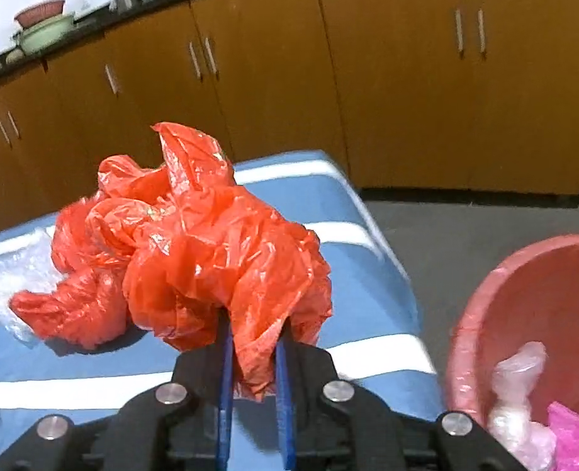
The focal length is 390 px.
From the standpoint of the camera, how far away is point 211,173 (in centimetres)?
13.2

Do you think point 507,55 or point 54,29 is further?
point 54,29

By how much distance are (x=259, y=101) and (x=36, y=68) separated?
37.92 inches

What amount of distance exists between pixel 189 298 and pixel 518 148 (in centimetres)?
110.8

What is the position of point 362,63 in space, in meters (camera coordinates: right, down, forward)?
(0.200, -0.452, 0.943)

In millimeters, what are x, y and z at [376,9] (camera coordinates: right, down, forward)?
(230, -563, 838)

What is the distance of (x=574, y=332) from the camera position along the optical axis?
1.010 feet

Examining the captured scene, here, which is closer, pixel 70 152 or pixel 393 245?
pixel 393 245

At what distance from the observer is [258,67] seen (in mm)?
1033

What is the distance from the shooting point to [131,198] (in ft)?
0.449

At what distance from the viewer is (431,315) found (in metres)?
0.862

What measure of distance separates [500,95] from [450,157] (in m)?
0.238

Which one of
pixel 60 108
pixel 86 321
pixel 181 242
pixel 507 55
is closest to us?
pixel 181 242

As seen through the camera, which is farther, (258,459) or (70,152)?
(70,152)

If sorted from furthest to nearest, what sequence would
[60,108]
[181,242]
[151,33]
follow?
[60,108] > [151,33] > [181,242]

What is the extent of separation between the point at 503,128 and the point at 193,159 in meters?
1.041

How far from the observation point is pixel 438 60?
871 millimetres

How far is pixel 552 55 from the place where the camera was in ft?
2.436

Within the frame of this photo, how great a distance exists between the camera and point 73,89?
1.277 metres

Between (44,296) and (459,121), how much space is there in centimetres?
102.6

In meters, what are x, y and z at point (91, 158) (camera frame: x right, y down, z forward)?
(-0.842, -0.327, 1.480)

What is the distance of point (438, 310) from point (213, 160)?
85.3cm

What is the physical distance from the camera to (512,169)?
0.988m
